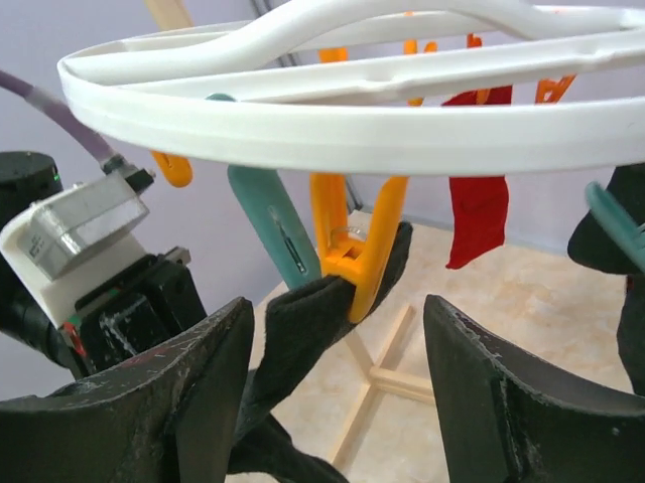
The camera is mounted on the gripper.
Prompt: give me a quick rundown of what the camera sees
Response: A white rounded hanging rack with orange and teal clips fills the top of the view, with dark and red fabric hanging from it. The camera's own black gripper fingers are at the bottom, near a dark piece of fabric held in an orange clip. Another piece of robot hardware with a cable is at the left.

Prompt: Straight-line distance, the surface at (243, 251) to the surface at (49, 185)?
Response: 0.624 m

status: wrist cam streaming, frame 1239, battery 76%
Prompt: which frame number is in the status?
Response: The status gives frame 1239.

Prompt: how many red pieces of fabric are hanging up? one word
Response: One

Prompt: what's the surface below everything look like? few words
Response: Pale, light wood-look surface

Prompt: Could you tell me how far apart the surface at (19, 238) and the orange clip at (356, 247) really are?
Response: 0.153 m

